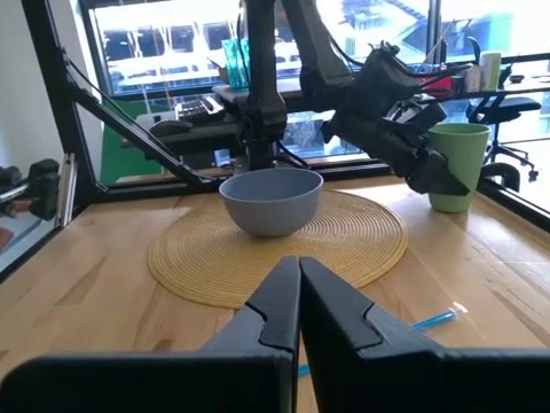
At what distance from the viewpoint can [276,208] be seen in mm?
464

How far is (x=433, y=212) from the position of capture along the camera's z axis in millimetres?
574

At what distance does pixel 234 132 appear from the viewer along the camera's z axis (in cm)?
101.3

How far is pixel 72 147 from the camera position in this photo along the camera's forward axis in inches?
27.45

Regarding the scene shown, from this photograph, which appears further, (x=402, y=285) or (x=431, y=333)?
(x=402, y=285)

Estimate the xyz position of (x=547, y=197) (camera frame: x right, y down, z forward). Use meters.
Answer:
(1.992, -0.064, 2.746)

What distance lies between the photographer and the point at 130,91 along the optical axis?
3.331 metres

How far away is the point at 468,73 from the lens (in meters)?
2.250

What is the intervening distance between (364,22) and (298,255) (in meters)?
3.395

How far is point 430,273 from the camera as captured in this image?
0.422m

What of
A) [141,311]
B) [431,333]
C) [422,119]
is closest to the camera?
[431,333]

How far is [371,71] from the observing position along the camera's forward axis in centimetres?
48.9

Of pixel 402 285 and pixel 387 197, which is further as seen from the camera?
pixel 387 197

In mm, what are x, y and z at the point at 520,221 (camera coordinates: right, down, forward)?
(344, 22, 525)

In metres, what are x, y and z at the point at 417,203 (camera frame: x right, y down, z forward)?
(0.233, -0.005, 0.613)

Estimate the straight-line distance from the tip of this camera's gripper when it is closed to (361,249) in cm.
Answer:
38.3

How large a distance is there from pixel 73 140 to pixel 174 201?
0.221 metres

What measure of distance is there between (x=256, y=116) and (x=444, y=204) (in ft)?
1.160

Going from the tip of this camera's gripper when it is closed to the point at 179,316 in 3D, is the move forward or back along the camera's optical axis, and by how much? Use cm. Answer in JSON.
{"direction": "forward", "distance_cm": 27.3}

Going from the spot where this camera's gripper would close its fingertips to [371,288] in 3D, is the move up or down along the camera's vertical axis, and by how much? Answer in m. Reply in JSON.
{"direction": "down", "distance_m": 0.069}

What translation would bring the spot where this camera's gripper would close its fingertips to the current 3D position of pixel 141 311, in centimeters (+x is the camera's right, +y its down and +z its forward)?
(-15.1, 9.3, 28.4)

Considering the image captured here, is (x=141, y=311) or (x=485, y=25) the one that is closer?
(x=141, y=311)

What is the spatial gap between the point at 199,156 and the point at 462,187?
0.697 meters

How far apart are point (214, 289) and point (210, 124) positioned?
75.3 cm

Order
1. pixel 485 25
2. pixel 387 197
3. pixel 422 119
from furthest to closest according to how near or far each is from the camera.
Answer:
pixel 485 25
pixel 387 197
pixel 422 119

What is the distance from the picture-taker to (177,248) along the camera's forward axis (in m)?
0.522

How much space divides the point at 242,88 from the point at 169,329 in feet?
3.361
